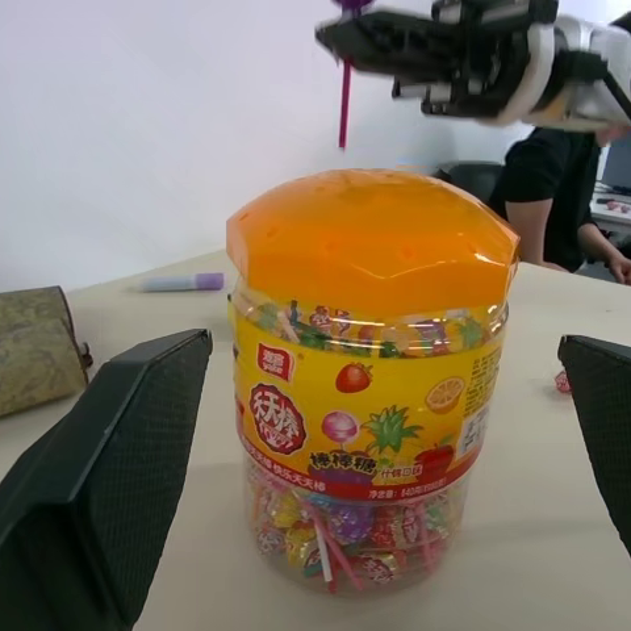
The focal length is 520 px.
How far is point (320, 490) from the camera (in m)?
0.208
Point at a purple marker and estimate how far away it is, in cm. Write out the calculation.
Pixel: (203, 281)
Opposite edges: (141, 284), (224, 282)
Apparent span = sqrt((224 - 141)^2 + (284 - 282)^2) = 83 px
True span: about 9.1 cm
Depth = focal length * true span / apparent span = 520 * 9.1 / 83 = 57.0 cm
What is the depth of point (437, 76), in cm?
24.8
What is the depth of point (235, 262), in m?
0.209
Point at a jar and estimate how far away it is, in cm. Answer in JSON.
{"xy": [370, 309], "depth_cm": 17.5}
